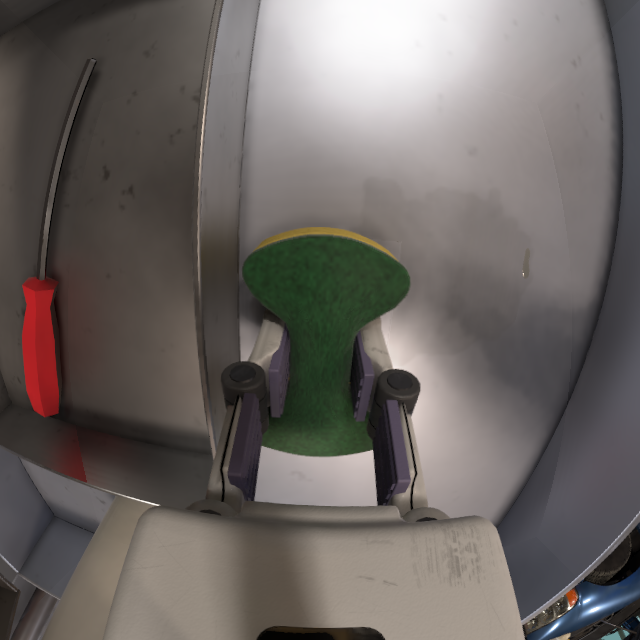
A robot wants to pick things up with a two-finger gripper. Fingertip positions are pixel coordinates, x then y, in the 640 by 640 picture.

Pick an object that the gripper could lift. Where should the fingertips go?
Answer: [[35, 247], [65, 258]]

